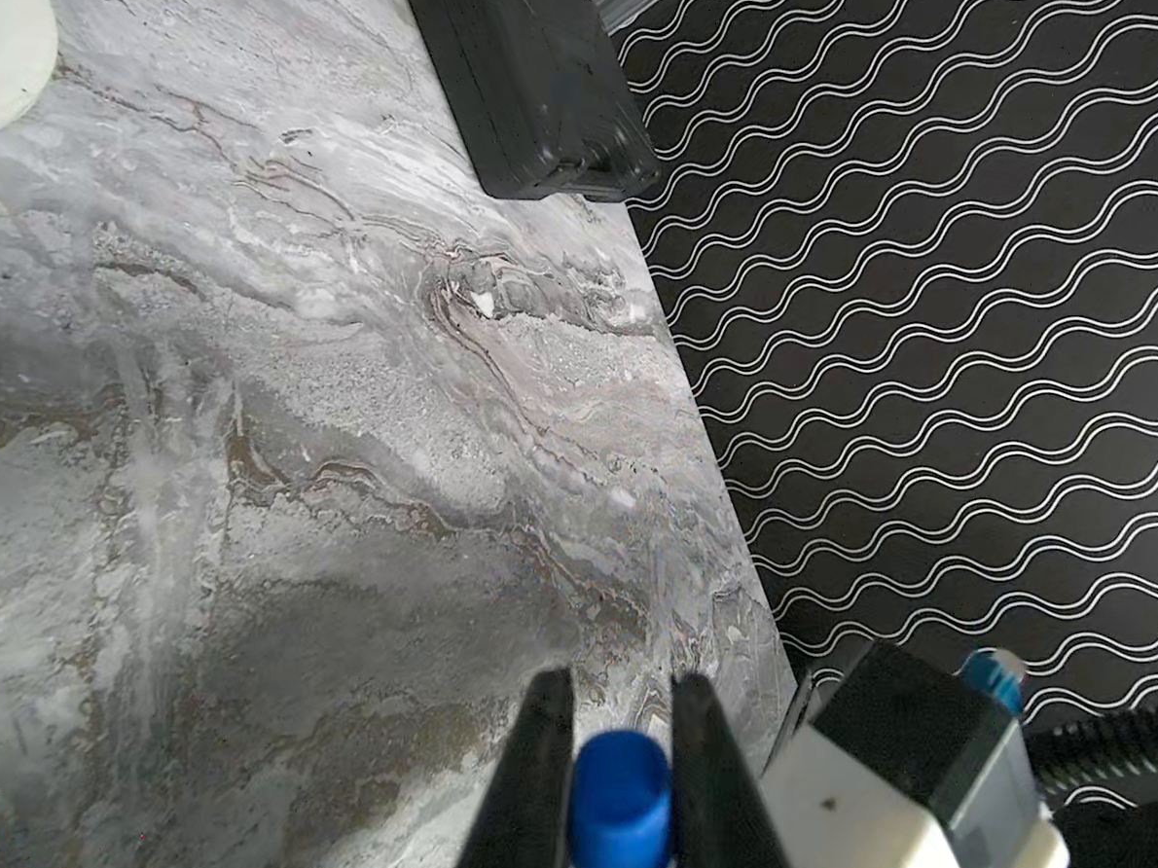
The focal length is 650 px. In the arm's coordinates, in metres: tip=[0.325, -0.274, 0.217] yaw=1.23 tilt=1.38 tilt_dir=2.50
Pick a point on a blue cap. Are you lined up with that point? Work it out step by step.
Blue cap: at (617, 788)
Spot straight below the gripper: (8, 847)
Offset right in the picture ≈ -0.018 m (measured parallel to the ground, though from here the point appears right of the landing spot)
Offset up in the picture ≈ -0.013 m (measured parallel to the ground, though from here the point appears above the landing spot)
Picture right, in the arm's axes = (cos(yaw), sin(yaw)) = (cos(1.23), sin(1.23)) = (0.334, 0.942)
Picture up, in the arm's axes = (-sin(yaw), cos(yaw)) = (-0.942, 0.334)
Move = offset right · picture right + offset up · picture up = -0.018 · (0.334, 0.942) + (-0.013) · (-0.942, 0.334) = (0.006, -0.021) m
Target = tip + move = (0.325, -0.274) + (0.006, -0.021) = (0.331, -0.295) m
Distance to move = √(0.006² + (-0.021)²) = 0.022 m
Lined up (within 0.02 m)? 0.022 ≥ 0.02, so no
